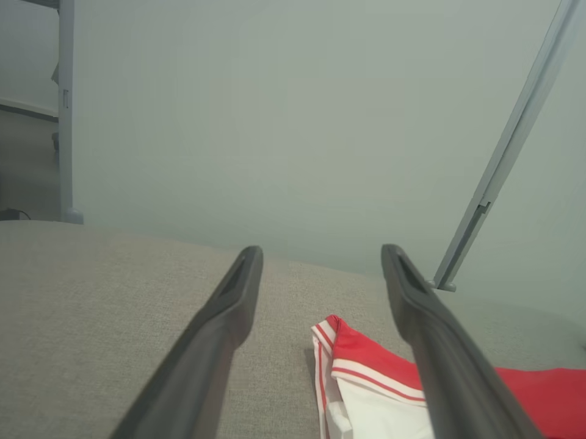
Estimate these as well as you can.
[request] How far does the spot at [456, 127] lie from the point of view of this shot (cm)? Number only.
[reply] 68.0
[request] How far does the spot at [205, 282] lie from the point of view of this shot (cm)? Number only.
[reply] 36.9
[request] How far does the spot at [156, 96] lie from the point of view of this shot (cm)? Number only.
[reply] 65.9
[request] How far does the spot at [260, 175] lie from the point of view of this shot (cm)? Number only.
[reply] 71.9
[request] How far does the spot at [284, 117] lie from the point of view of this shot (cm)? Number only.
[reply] 67.3
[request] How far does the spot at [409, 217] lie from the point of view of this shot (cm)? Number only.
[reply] 76.1
